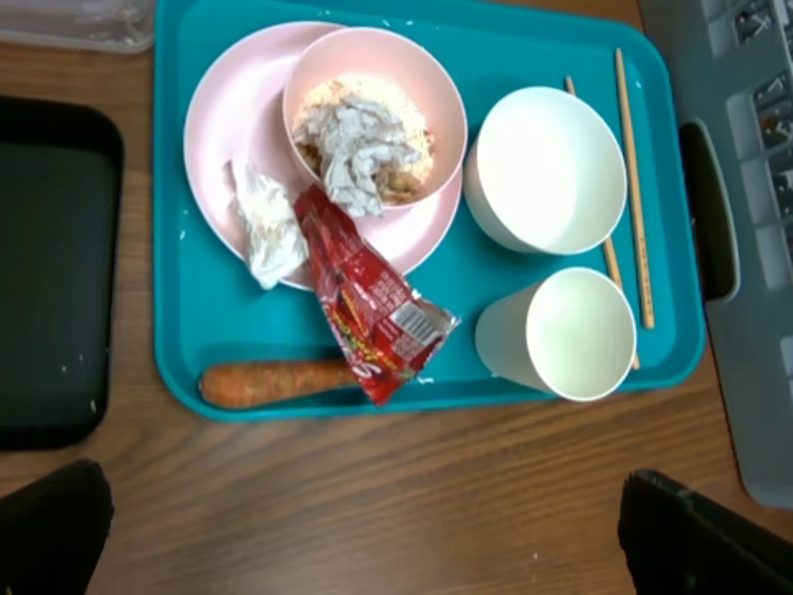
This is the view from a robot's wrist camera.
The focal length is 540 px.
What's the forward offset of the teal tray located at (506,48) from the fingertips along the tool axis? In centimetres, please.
approximately 40.2 cm
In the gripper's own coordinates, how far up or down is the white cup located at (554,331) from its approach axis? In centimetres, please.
8.9 cm down
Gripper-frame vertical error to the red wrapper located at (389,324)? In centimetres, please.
7.8 cm down
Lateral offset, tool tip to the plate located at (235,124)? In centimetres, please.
8.6 cm to the left
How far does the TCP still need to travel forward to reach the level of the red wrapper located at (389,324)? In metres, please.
approximately 0.204 m
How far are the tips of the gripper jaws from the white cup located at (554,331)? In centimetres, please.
approximately 26.0 cm
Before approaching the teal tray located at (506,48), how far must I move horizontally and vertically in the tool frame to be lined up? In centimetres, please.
11.1 cm to the right / 6.5 cm up
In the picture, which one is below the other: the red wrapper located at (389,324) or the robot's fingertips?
the robot's fingertips
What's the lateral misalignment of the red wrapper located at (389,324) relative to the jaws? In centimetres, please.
1.3 cm to the right
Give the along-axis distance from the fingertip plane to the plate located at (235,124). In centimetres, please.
approximately 29.2 cm
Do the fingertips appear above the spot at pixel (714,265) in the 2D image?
no
